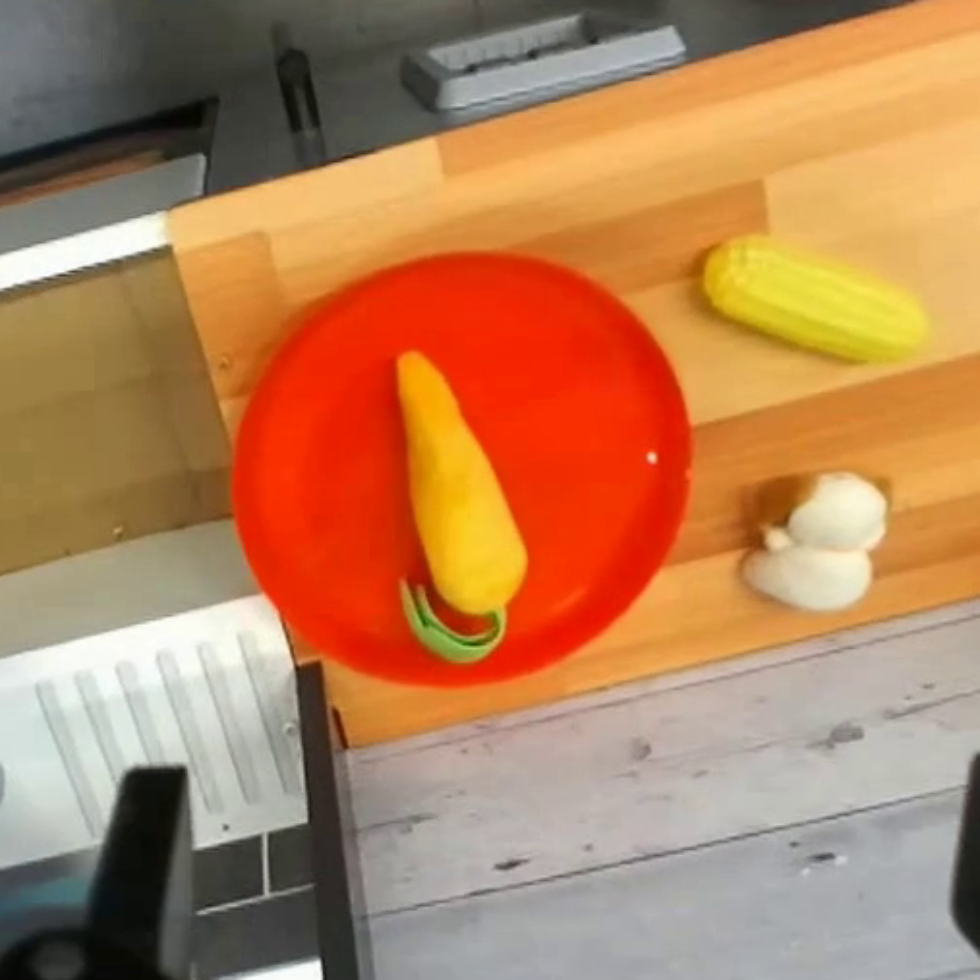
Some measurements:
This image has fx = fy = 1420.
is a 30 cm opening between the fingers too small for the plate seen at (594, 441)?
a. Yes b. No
b.
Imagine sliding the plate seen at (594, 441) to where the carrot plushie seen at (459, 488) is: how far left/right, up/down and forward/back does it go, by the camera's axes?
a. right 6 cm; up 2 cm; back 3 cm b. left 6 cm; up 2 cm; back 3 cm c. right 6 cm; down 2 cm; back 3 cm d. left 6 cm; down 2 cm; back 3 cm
d.
